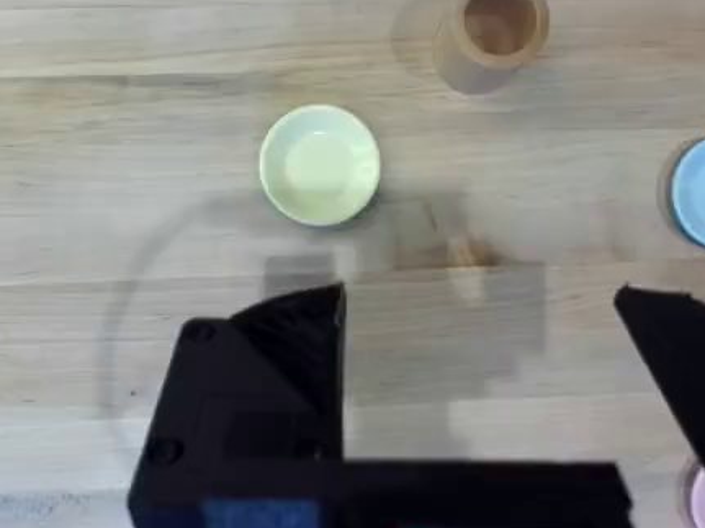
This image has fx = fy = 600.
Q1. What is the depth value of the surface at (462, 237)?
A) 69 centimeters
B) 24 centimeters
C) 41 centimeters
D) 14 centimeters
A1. C

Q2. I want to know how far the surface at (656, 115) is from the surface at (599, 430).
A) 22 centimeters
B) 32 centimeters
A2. A

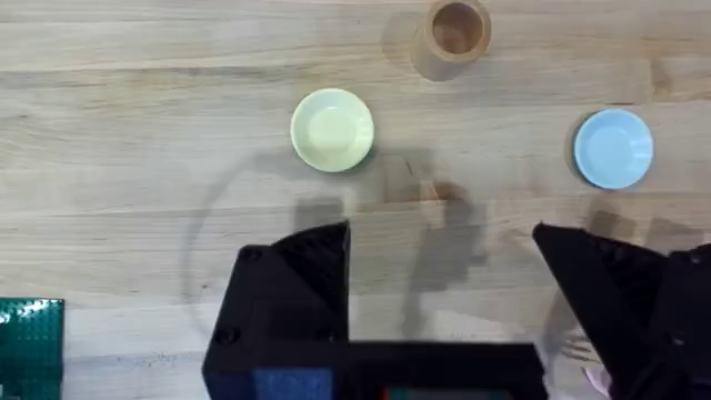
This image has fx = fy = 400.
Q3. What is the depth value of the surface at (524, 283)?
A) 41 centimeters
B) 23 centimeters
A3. A

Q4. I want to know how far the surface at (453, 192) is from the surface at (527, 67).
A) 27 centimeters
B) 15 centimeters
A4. B

